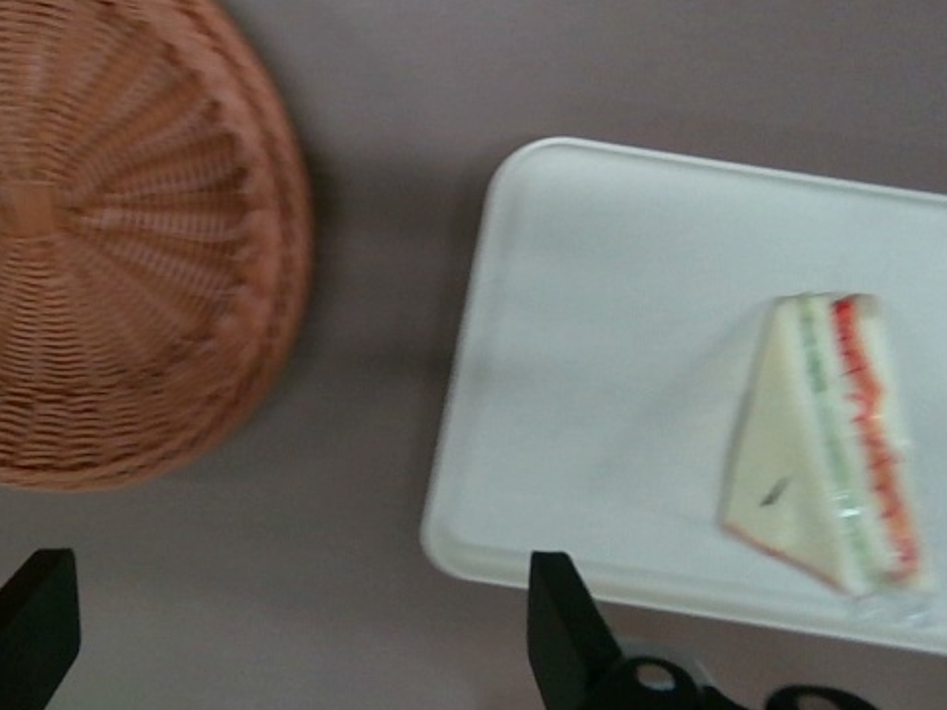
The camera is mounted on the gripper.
Prompt: I need the actual distance from the sandwich located at column 823, row 442 to the basket located at column 6, row 184, not the on-screen one. I need it in mm. Reply in plain English.
Response: Close to 427 mm.

Prompt: How long is the sandwich please in mm? Reply in plain English.
Response: Estimated 141 mm.

Prompt: Looking at the picture, what's the actual width of the sandwich in mm? Reply in plain English.
Response: 97 mm wide.

